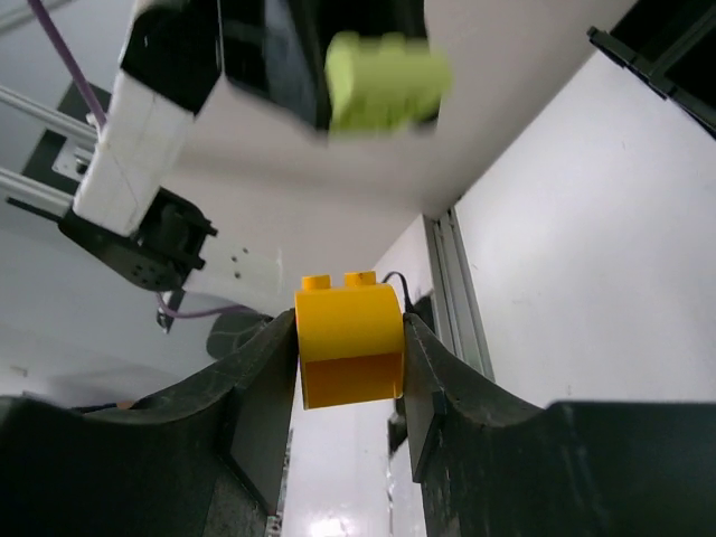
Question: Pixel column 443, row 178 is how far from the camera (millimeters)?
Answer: Around 764 millimeters.

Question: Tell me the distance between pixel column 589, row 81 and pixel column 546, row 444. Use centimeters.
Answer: Around 64 centimeters.

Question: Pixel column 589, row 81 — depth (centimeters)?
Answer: 56 centimeters or so.

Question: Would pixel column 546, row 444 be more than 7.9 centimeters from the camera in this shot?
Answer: no

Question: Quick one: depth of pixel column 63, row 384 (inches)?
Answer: Roughly 102 inches from the viewpoint.

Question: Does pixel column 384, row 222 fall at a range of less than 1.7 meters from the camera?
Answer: yes

